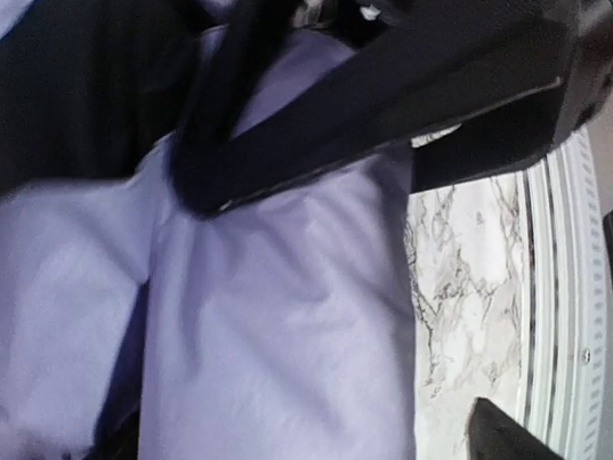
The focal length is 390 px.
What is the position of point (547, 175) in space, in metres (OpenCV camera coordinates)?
(0.152, -0.034, 0.209)

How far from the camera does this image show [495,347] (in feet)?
0.532

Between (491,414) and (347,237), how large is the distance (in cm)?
5.8

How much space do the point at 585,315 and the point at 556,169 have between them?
0.329 ft

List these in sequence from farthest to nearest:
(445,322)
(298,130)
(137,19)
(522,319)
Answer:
(522,319), (445,322), (137,19), (298,130)

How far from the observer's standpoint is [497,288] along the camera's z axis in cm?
16.8

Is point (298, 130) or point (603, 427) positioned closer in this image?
point (298, 130)

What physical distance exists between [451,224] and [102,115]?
0.141 m

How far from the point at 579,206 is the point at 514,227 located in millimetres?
94

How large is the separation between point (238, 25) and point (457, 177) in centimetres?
7.3

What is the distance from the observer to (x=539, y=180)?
20.4 cm

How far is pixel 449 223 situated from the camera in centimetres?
16.0

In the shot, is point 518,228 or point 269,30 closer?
point 269,30

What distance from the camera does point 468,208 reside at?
0.167m

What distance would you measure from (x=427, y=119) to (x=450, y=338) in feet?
0.400

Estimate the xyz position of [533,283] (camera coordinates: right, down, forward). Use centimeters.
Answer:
(12.4, 3.0, 18.5)

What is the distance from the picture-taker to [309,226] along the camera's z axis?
0.070 meters

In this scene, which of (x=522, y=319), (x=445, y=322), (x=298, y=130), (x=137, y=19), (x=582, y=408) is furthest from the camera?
(x=582, y=408)

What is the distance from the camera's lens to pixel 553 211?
0.674 ft

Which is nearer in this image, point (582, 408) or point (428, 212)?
point (428, 212)

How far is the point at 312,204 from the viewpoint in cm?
7.2

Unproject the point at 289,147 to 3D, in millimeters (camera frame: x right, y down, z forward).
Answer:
(-3, -14, 66)

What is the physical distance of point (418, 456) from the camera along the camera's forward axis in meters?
0.135
